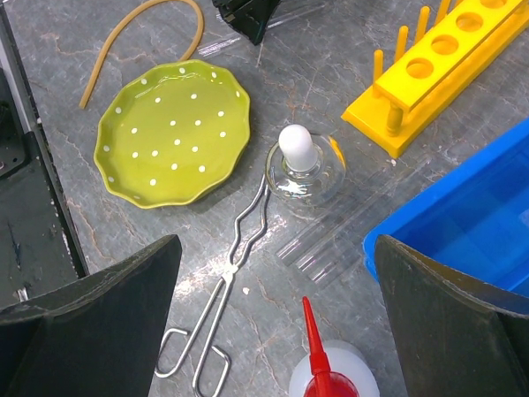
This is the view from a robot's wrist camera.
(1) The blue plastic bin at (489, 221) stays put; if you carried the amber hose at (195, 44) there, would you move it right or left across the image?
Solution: right
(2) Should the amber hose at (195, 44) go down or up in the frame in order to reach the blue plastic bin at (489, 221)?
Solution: down
